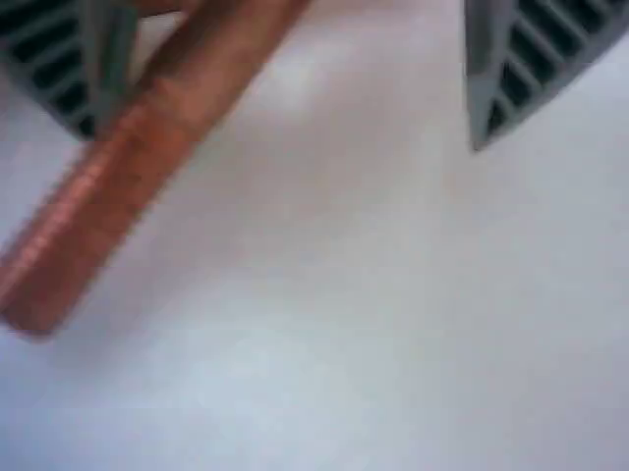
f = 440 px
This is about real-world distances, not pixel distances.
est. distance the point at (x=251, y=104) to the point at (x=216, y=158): 0.8 inches
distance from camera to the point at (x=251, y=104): 5.4 inches
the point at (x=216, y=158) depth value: 5.6 inches
